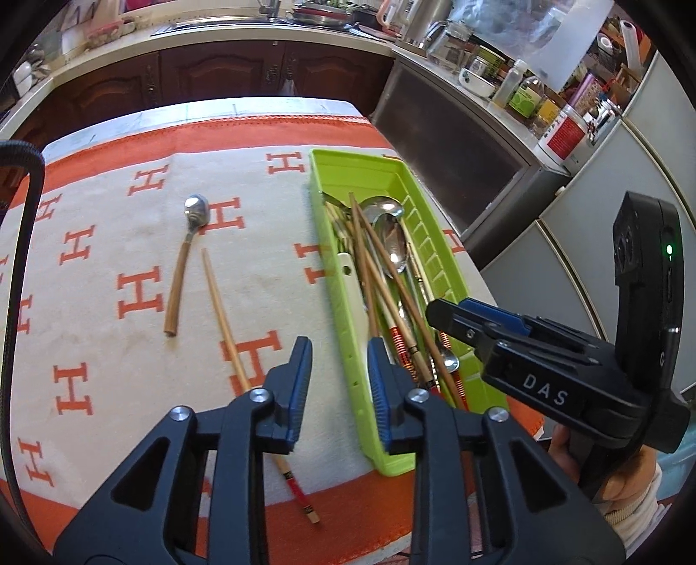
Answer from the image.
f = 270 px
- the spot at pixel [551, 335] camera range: 0.132 metres
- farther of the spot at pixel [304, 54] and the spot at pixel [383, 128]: the spot at pixel [383, 128]
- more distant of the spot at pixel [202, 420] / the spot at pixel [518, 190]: the spot at pixel [518, 190]
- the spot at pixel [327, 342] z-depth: 0.209 metres
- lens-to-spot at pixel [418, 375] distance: 0.192 metres
